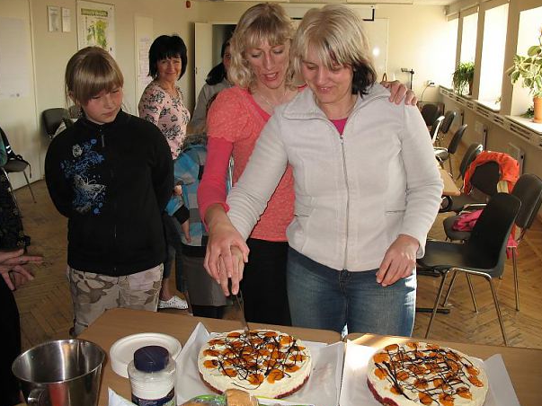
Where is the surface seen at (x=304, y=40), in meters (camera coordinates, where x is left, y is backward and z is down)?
(-0.08, -1.41, -0.41)

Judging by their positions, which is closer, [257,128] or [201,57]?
[257,128]

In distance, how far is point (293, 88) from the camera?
5.74 feet

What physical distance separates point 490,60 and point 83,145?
8.48 meters

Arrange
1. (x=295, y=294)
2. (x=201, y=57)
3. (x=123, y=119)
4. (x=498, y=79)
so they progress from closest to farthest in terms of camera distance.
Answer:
(x=295, y=294) < (x=123, y=119) < (x=498, y=79) < (x=201, y=57)

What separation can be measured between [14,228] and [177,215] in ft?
2.16

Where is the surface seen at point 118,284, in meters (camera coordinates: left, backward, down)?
(0.57, -2.11, 0.30)

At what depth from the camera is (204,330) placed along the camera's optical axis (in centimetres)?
141

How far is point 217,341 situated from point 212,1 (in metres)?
13.0

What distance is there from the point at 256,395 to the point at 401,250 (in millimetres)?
512

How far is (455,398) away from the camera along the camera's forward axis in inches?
44.5

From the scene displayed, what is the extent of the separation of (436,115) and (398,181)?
23.6 ft

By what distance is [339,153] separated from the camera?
1.48m

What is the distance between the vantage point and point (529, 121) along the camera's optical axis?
632cm

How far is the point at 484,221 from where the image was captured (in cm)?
305

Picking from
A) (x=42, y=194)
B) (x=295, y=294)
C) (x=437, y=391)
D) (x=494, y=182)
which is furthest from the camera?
(x=42, y=194)

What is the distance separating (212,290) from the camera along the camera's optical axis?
2.40 meters

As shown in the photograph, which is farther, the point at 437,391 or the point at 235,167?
the point at 235,167

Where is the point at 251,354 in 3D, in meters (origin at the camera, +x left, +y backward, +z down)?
(0.04, -1.27, 0.34)

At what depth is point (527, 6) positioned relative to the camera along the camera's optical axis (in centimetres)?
651

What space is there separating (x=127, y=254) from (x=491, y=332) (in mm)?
2205

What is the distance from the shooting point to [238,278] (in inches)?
52.1
